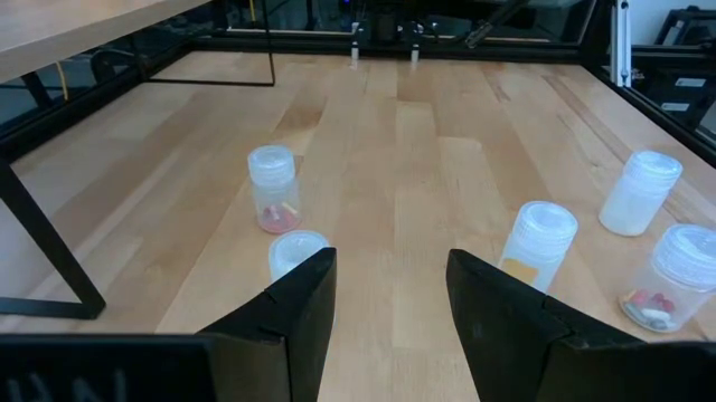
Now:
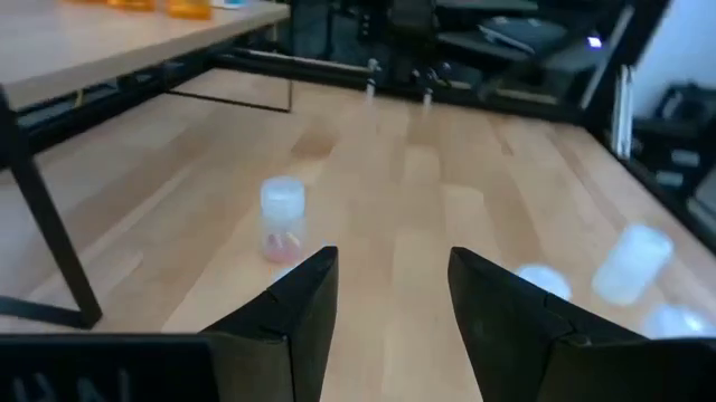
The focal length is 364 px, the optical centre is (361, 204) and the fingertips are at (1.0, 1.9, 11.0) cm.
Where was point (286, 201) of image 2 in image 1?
[277, 174]
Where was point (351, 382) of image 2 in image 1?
[361, 340]
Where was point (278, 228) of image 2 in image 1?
[272, 201]
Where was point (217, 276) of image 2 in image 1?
[217, 254]
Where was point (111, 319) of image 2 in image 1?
[115, 307]
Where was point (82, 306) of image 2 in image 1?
[83, 299]
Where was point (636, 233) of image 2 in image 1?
[642, 163]
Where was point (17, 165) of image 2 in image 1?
out of view
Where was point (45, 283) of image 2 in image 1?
[45, 280]
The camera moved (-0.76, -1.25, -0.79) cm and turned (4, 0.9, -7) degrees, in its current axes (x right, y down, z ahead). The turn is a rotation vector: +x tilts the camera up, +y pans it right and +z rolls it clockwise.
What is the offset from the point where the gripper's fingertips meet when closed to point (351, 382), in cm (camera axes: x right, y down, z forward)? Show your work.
Same point in image 1: (361, 340)
Lens distortion: small
Corrected for the turn = (361, 340) rotated by (-4, -0.9, 7) degrees = (337, 368)
Disparity in x = 337 - 351 = -14 px
Pixels from centre = 337 - 361 = -24 px
Depth = (focal length * move right - pixels from centre * move ahead) / disparity = (364 * (-0.76) - (-24) * (-0.79)) / (-14) = (-276.64 - 18.96) / (-14) = -295.6 / (-14) = 21.1 cm
Right of the camera = (x - centre x) * depth / focal length = (351 - 361) * 21.1 / 364 = -0.6 cm
Down from the camera = (y - centre y) * depth / focal length = (382 - 204) * 21.1 / 364 = 10.3 cm
From the fingertips = (right, down, depth) - fingertips = (-0.6, 10.3, 21.1) - (1.0, 1.9, 11.0) = (-1.6, 8.4, 10.1) cm
Between the fingers? no
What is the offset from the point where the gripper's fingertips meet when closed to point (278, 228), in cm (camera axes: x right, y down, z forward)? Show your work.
Same point in image 1: (272, 201)
Lens distortion: small
Corrected for the turn = (272, 201) rotated by (-4, -0.9, 7) degrees = (265, 215)
Disparity in x = 265 - 278 = -13 px
Pixels from centre = 265 - 361 = -96 px
Depth = (focal length * move right - pixels from centre * move ahead) / disparity = (364 * (-0.76) - (-96) * (-0.79)) / (-13) = (-276.64 - 75.84) / (-13) = -352.48 / (-13) = 27.1 cm
Right of the camera = (x - centre x) * depth / focal length = (278 - 361) * 27.1 / 364 = -6.2 cm
Down from the camera = (y - centre y) * depth / focal length = (228 - 204) * 27.1 / 364 = 1.8 cm
From the fingertips = (right, down, depth) - fingertips = (-6.2, 1.8, 27.1) - (1.0, 1.9, 11.0) = (-7.2, -0.1, 16.1) cm
Between the fingers? no
